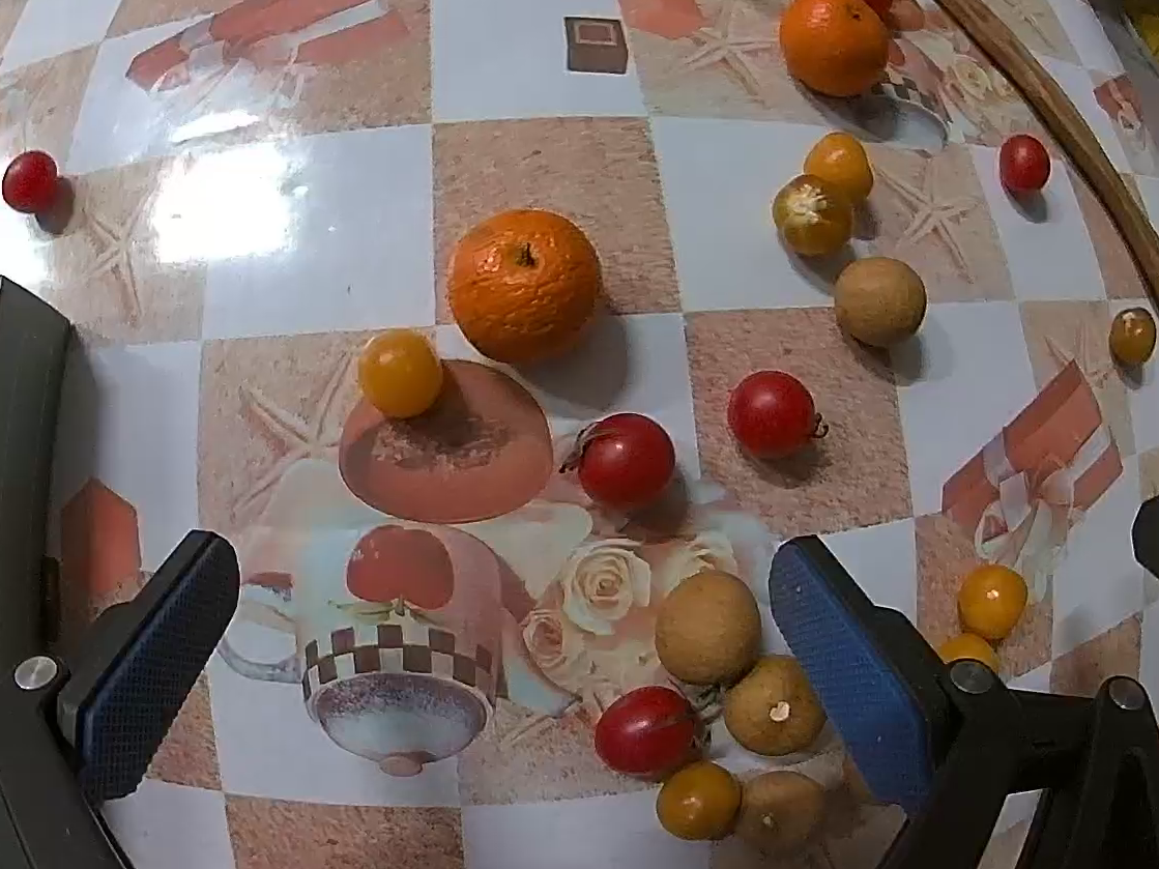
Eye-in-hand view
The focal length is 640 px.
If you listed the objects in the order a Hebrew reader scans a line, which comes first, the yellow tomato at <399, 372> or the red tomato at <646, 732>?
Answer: the red tomato
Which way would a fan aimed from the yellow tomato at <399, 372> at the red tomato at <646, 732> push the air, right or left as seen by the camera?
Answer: right
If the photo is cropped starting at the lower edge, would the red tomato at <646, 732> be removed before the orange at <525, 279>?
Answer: yes
